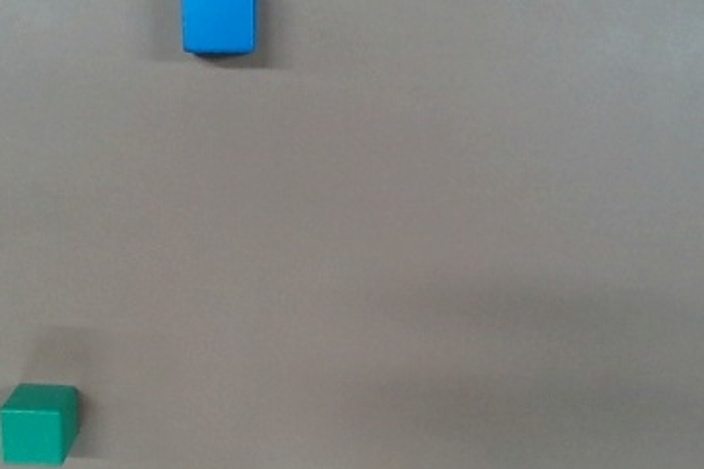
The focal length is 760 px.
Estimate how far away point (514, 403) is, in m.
0.65
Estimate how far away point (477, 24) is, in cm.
56.9
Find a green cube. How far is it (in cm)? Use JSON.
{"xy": [39, 411], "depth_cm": 59.5}
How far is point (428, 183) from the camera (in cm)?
60.0
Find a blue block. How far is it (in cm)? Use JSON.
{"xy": [218, 2], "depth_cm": 51.7}
